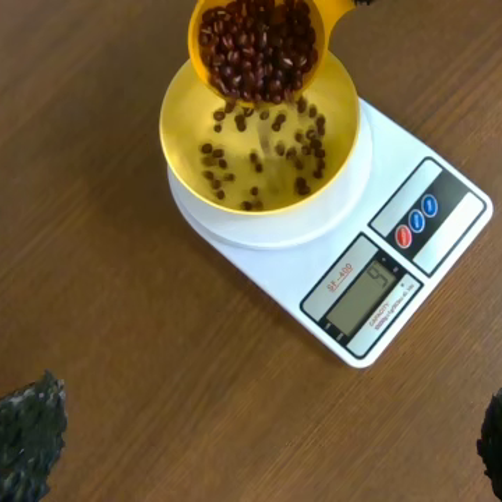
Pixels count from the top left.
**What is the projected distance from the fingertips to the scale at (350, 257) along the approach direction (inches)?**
Looking down the gripper's axis, the fingertips are behind the scale by 8.1 inches.

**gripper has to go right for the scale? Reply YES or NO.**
YES

